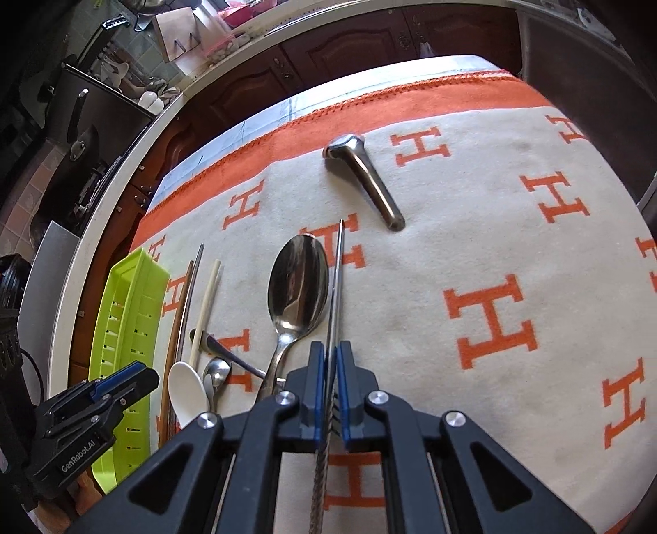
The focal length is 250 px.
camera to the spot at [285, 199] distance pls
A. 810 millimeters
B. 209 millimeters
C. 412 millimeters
B. 209 millimeters
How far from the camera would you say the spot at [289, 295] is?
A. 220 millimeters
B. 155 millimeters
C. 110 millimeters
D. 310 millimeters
B. 155 millimeters
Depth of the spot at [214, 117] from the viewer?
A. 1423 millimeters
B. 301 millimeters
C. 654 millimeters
C. 654 millimeters
